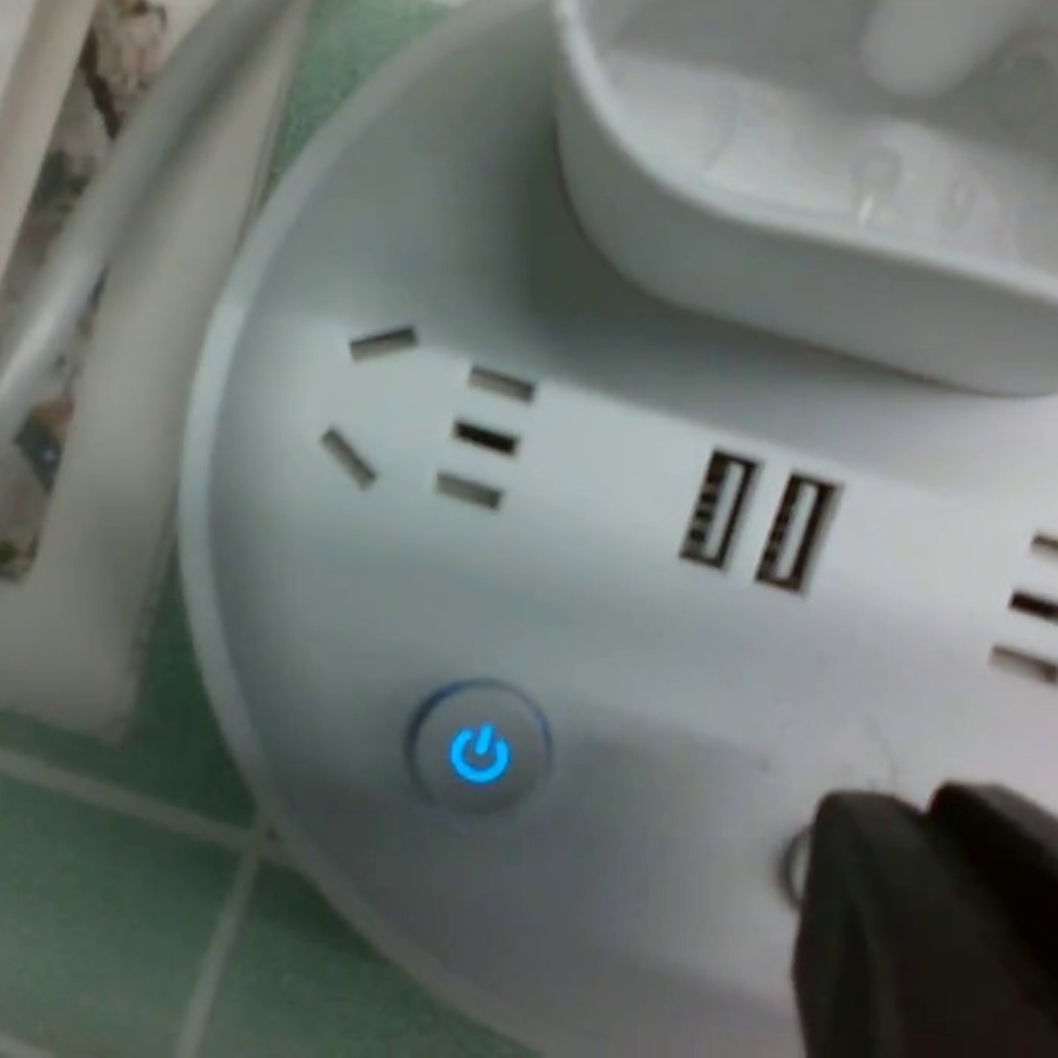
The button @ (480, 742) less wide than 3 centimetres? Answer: Yes.
